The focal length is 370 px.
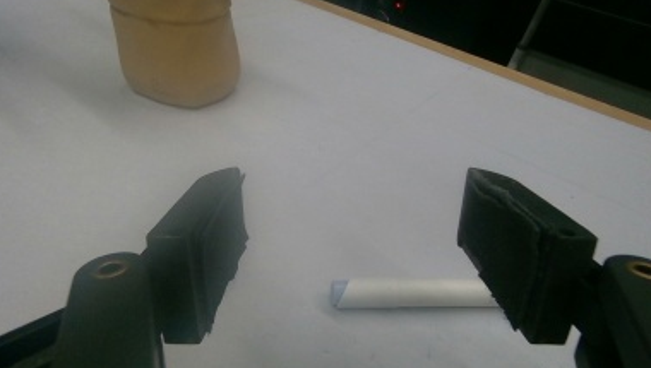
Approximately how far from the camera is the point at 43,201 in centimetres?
18.1

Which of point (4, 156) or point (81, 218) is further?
point (4, 156)

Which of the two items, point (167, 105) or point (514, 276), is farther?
point (167, 105)

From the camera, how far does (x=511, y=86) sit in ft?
1.247

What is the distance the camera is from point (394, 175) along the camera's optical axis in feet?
0.780

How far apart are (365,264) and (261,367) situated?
0.223 feet

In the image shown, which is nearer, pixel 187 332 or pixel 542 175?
pixel 187 332

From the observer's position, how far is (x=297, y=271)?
0.172 metres

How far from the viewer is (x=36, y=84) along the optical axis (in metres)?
0.259

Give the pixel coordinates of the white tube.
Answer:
[415,291]

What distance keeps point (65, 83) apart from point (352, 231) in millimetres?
235

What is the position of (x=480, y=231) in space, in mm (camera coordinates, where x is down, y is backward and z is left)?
(12, -91, -38)

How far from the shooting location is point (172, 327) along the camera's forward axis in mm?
71

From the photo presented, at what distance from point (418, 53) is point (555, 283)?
38.5 centimetres

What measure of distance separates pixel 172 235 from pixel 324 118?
0.726 ft

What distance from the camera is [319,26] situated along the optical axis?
43.7 centimetres

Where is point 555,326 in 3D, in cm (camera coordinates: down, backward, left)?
(2.8, -7.3, -4.5)

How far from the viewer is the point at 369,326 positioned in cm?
15.7
